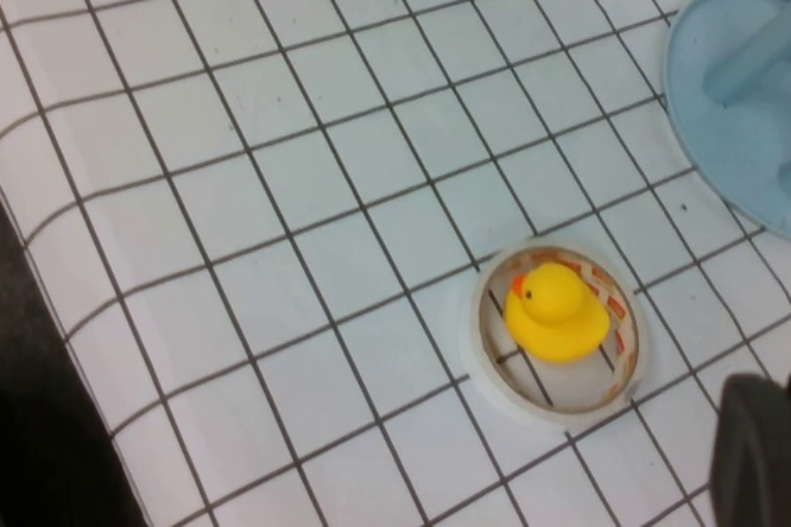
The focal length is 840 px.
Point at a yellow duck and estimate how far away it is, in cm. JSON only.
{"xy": [555, 318], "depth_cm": 36.7}
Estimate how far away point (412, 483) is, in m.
0.35
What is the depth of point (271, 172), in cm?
38.7
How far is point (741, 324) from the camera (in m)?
0.42
